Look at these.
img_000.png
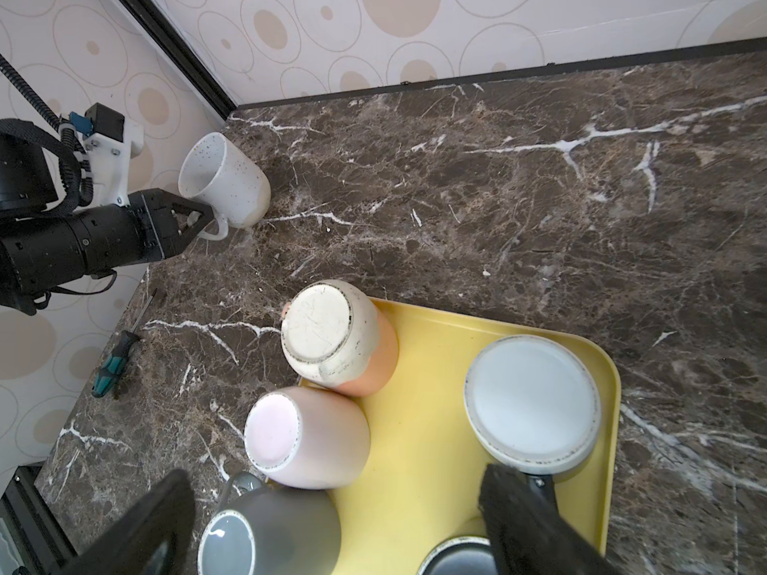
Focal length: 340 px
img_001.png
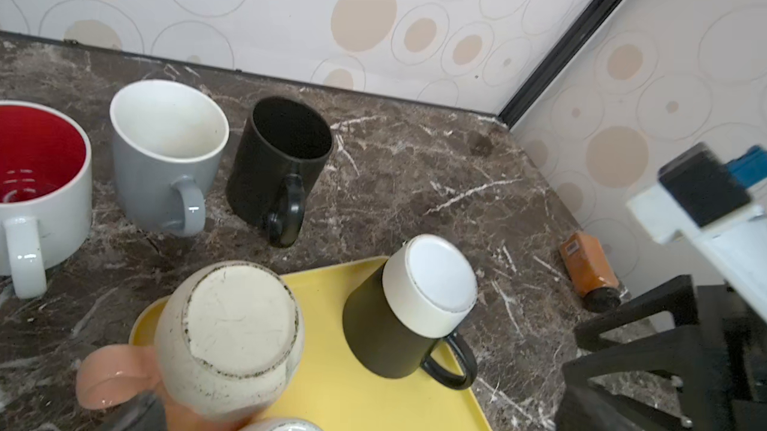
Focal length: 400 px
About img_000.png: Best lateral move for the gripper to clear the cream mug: right.
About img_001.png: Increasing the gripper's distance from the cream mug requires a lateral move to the right.
